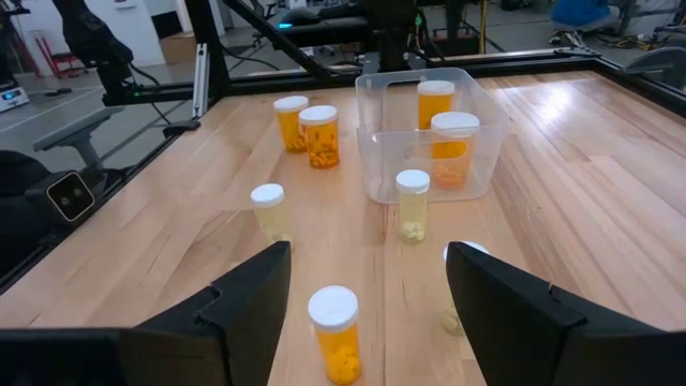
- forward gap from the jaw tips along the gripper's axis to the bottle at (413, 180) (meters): 0.163
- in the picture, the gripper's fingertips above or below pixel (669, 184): below
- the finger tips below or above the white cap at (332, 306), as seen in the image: above
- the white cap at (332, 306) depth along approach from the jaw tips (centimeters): 4.5
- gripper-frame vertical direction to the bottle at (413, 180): down
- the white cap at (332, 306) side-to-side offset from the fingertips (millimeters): left 15
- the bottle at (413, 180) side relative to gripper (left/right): right
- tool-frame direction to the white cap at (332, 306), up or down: down
